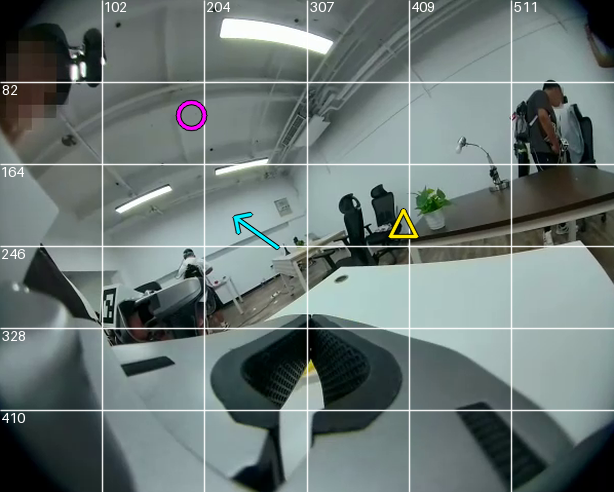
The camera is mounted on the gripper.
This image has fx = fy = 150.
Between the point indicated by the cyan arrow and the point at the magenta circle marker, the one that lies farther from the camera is the point indicated by the cyan arrow.
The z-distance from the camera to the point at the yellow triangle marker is 9 feet.
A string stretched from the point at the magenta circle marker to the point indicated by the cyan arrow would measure 9 feet.
